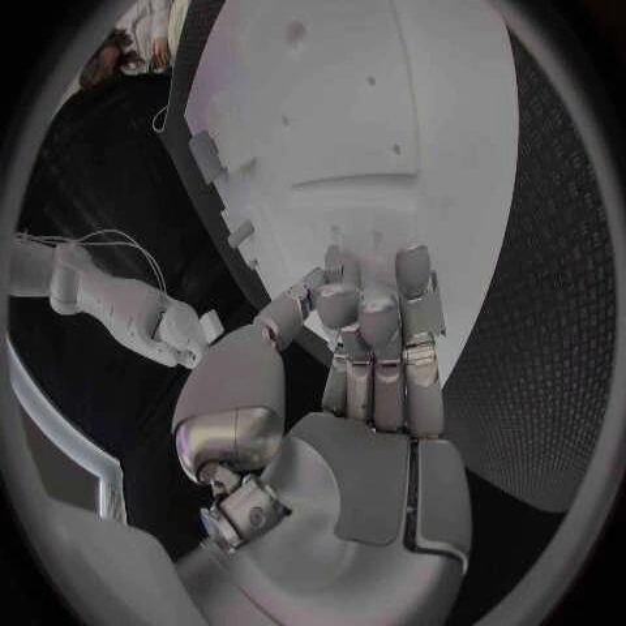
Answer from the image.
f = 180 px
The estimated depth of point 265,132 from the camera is 12 centimetres.
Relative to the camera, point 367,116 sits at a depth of 7 centimetres.
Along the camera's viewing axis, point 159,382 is 112 centimetres out.
